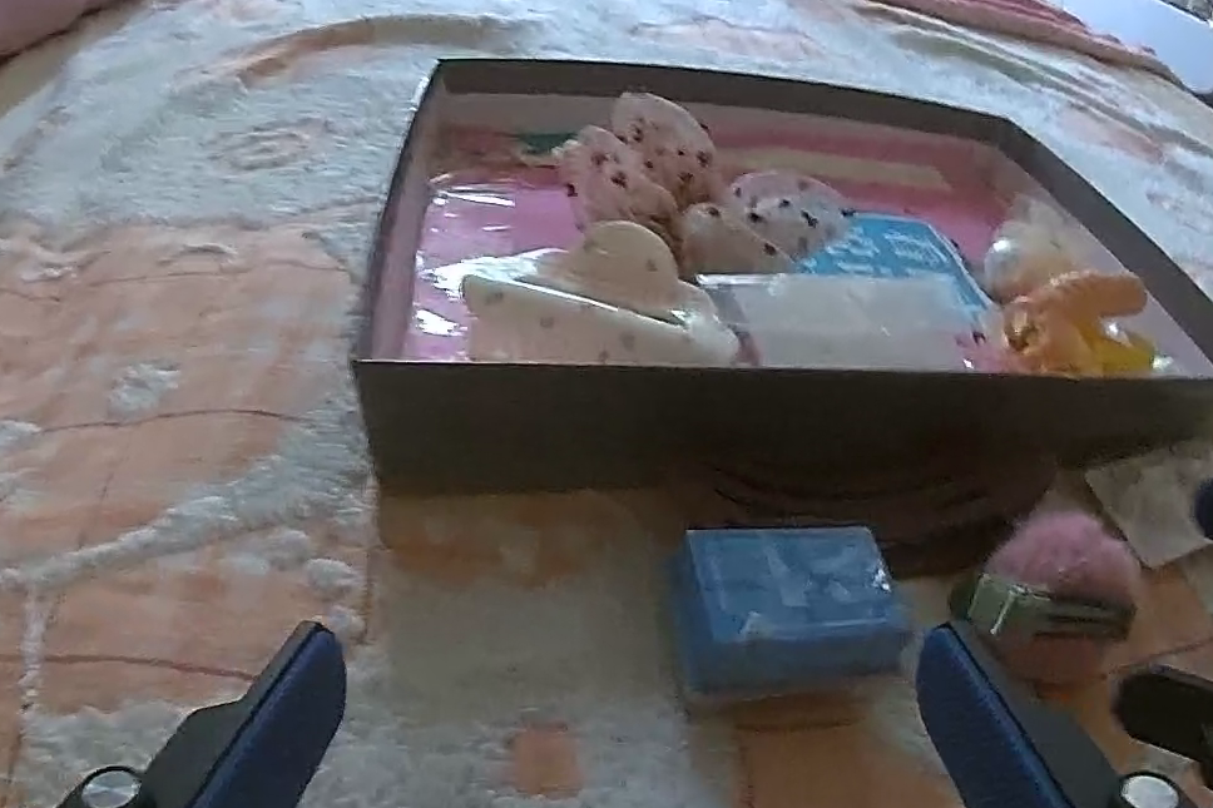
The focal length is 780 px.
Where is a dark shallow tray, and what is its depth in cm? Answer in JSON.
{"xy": [803, 415], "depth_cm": 17.8}
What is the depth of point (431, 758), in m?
0.13
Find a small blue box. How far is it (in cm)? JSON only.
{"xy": [778, 603], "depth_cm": 13.8}
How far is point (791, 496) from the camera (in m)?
0.18
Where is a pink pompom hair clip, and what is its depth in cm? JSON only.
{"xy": [1060, 571], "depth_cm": 14.2}
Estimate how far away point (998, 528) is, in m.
0.18
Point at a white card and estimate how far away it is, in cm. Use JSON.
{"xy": [1148, 496], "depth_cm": 19.5}
